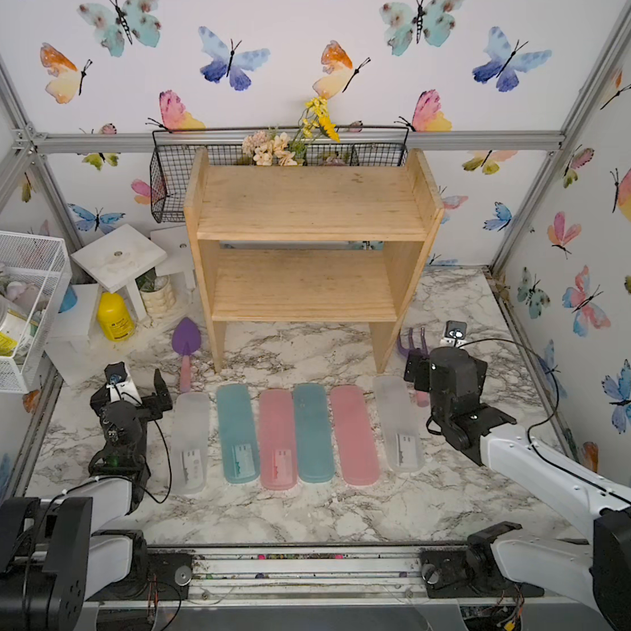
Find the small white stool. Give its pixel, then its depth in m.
(117, 260), 0.942 m
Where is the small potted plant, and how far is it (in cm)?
(157, 292), 106.5 cm
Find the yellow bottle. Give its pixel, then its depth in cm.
(114, 317), 99.4 cm
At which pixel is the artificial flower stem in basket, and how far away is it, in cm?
(10, 289), 76.6 cm
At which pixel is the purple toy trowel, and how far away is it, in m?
(186, 336), 1.094 m
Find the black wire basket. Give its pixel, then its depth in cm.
(168, 170), 98.7 cm
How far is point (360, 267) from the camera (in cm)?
96.5
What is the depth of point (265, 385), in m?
1.003
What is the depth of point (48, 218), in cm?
107.7
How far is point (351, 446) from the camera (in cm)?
91.1
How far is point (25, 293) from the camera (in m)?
0.772
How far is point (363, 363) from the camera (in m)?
1.040
